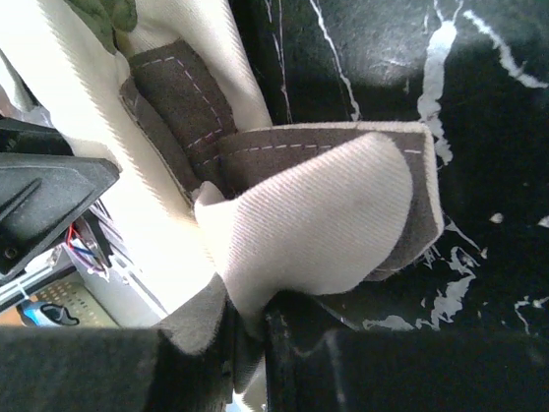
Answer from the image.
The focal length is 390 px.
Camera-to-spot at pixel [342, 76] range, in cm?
8.5
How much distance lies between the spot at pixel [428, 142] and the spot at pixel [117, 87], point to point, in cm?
8.8
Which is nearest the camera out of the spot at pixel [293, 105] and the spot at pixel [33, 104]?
spot at pixel [293, 105]
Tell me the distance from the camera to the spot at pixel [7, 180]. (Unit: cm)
17.4
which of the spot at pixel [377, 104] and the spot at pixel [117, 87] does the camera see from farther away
spot at pixel [117, 87]
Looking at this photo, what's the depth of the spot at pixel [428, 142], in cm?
7.4
